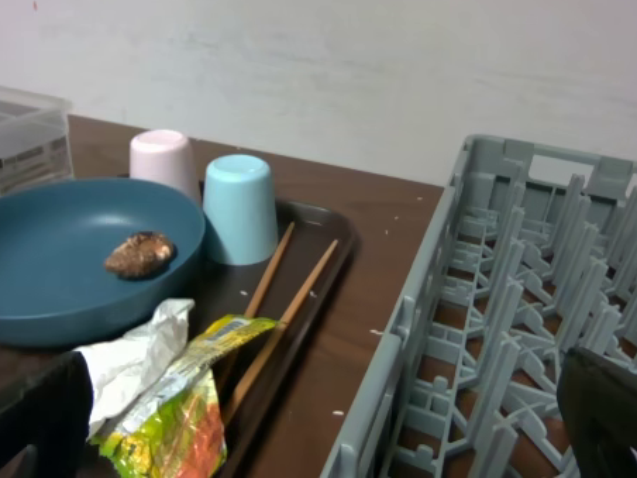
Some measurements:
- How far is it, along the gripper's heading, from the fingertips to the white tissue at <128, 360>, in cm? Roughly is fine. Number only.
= 14
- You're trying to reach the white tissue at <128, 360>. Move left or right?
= left
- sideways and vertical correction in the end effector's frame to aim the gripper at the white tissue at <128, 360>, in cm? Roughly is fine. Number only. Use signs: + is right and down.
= (-12, 11)
